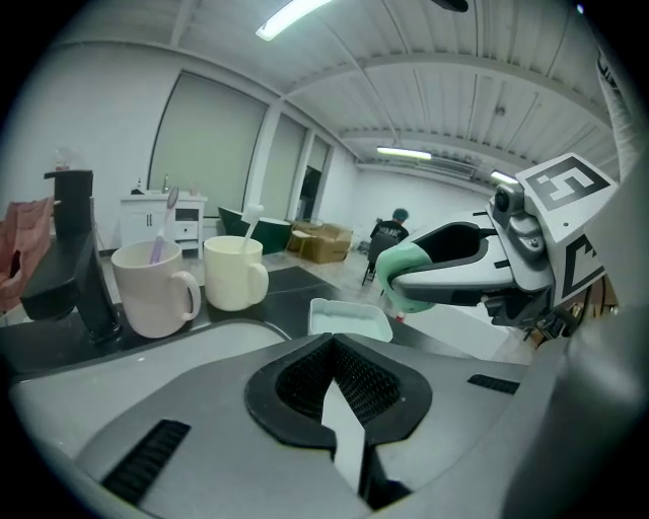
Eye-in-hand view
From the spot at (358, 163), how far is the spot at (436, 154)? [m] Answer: 2.14 meters
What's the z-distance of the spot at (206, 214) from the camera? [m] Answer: 1.99 meters
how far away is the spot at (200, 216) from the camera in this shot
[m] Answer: 1.51 meters
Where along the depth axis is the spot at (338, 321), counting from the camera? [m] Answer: 0.24 meters
